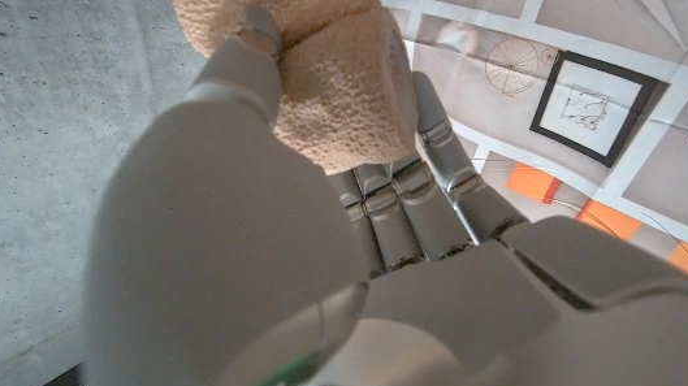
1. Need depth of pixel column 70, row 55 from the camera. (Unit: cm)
67.1cm or so.
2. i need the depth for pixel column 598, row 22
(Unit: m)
I'd estimate 0.308m.
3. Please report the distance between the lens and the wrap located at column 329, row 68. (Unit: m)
Close to 0.101m.
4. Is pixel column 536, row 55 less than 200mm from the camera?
no
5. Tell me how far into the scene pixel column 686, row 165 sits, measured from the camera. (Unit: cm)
Roughly 29.2cm.
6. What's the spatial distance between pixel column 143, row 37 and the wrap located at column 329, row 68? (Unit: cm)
Best guess: 85.9cm.
